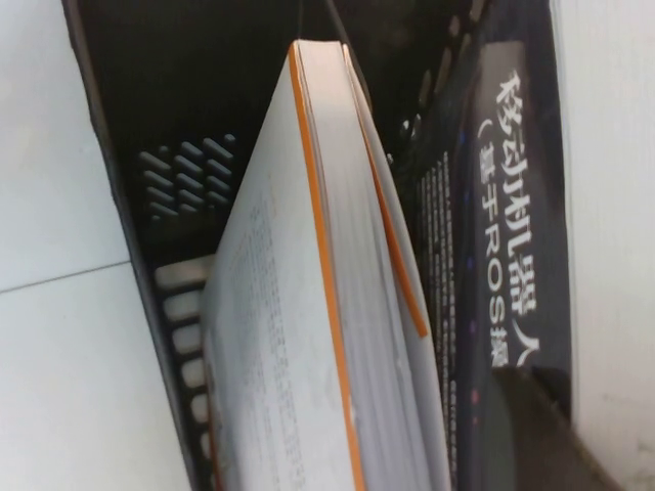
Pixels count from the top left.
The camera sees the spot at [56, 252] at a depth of 17.2 inches.
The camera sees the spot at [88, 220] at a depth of 16.8 inches.
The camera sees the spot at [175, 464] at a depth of 16.9 inches.
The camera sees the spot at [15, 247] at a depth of 16.3 inches.
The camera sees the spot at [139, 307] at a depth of 18.5 inches.
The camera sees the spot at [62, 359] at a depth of 17.5 inches.
